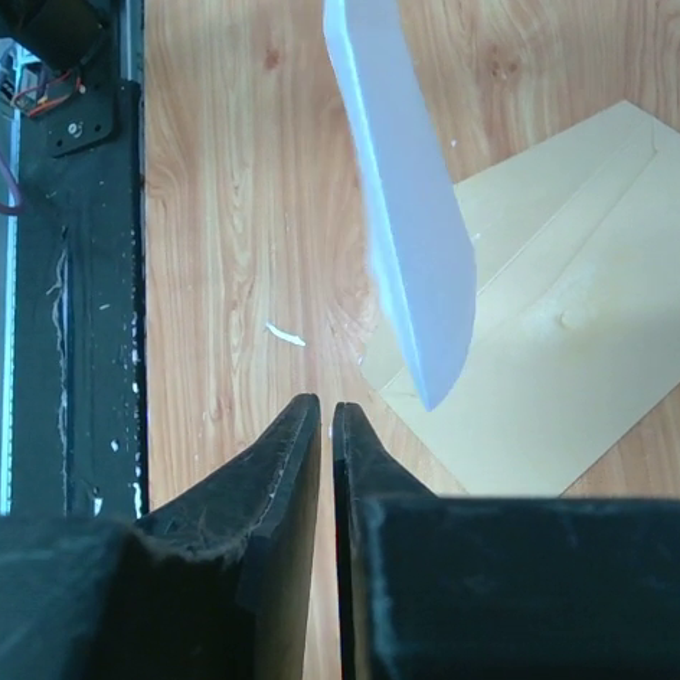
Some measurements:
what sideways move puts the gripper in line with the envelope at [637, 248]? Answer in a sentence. Compared with the fingertips, the envelope at [637, 248] sits off to the side by 16.1 cm to the right.
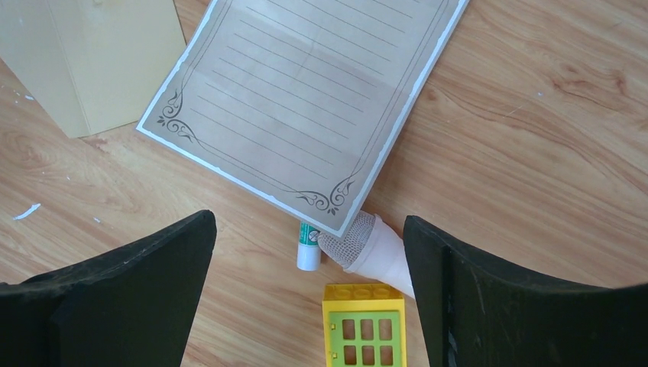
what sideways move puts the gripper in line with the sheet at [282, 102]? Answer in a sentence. Compared with the fingertips, the sheet at [282, 102] sits off to the side by 2.5 cm to the left.
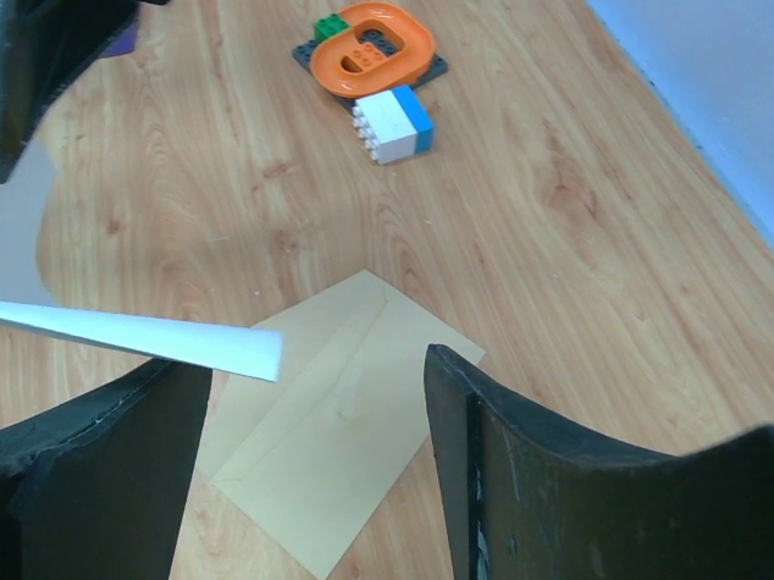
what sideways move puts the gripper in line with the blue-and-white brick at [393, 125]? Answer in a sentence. Compared with the fingertips, the blue-and-white brick at [393, 125] sits off to the side by 6.1 cm to the right.
